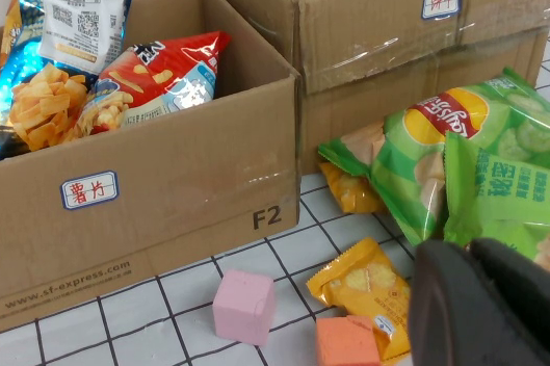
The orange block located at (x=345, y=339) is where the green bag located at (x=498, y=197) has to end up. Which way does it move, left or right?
left
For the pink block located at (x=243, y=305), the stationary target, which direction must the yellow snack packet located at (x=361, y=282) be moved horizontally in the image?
left
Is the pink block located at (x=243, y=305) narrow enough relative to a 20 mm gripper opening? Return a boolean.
False
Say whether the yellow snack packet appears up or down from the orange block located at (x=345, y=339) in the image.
up
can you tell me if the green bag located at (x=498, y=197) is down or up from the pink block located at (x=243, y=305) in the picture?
up
